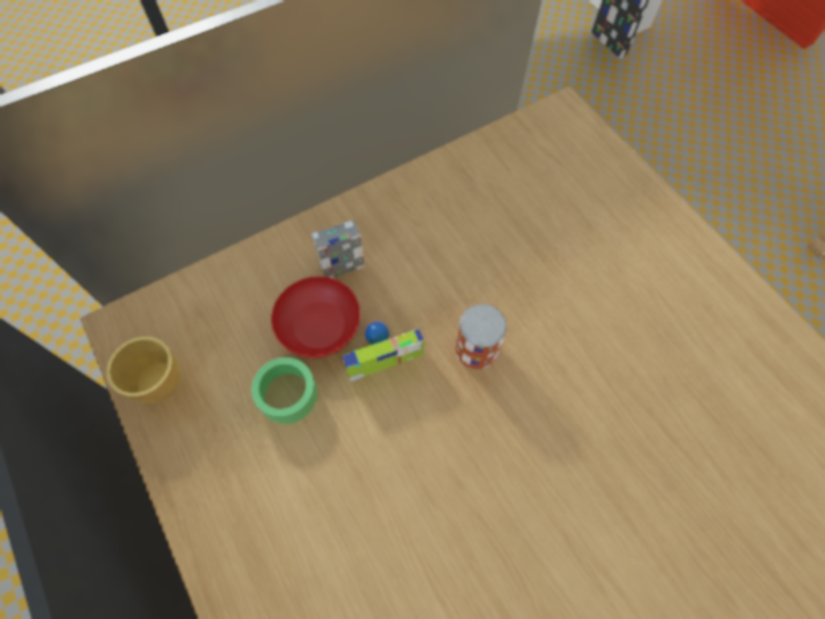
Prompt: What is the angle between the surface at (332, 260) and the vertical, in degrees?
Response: 0

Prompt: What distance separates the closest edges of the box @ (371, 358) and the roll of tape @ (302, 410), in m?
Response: 0.056

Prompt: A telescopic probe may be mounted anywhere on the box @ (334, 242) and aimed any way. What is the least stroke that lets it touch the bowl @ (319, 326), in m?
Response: 0.017

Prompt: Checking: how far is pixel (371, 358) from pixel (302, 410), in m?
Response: 0.137

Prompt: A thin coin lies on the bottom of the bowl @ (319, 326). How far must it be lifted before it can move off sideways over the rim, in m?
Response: 0.040

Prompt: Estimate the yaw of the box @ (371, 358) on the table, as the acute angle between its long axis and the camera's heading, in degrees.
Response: 68

